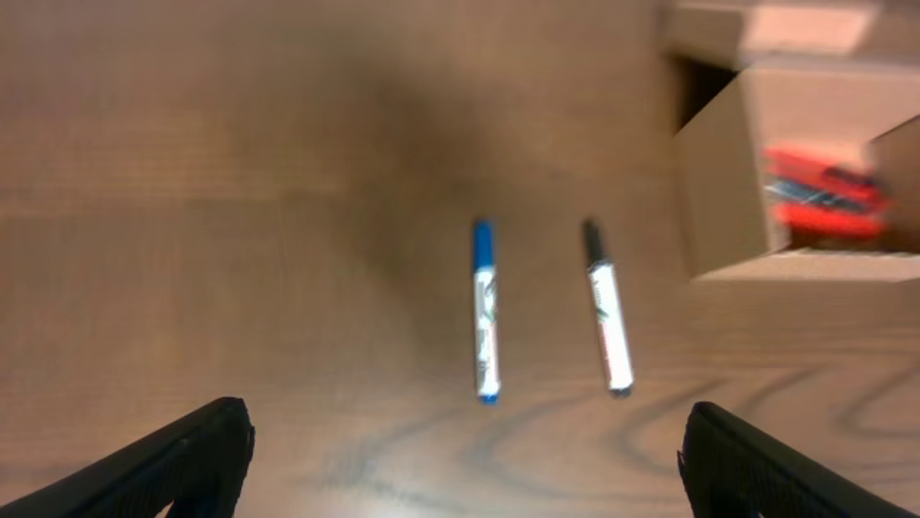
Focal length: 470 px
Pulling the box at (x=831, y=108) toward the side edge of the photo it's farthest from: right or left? left
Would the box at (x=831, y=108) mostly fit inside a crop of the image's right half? yes
